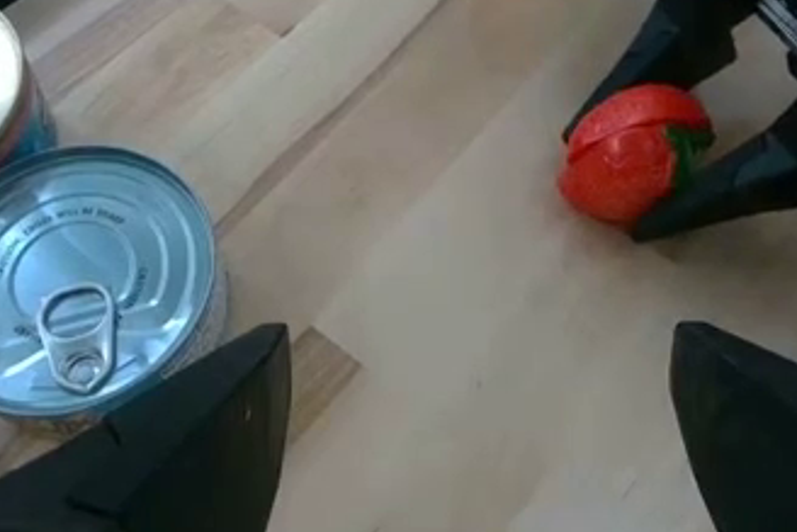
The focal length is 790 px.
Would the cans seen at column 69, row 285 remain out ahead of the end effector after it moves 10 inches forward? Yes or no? no
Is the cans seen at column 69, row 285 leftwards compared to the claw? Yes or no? yes
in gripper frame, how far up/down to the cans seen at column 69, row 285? 1.6 inches down
